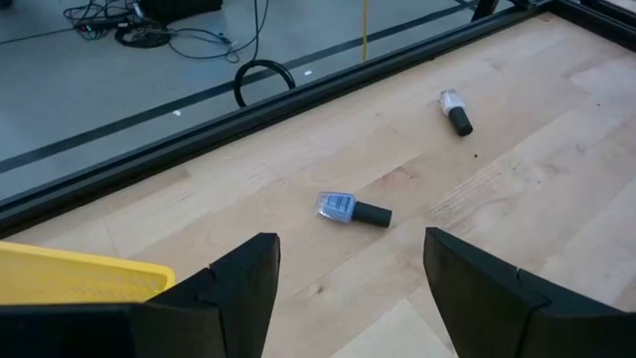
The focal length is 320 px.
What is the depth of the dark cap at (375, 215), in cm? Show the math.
Physical size ~ 3.0 cm
Endpoints: (354, 210), (390, 219)
Apparent size = sqrt((390 - 354)**2 + (219 - 210)**2) = 37 px
Depth = focal length * physical size / apparent size = 320 * 3.0 / 37 = 25.9 cm
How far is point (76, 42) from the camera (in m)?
1.851
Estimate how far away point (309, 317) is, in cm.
22.3
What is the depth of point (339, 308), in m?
0.228
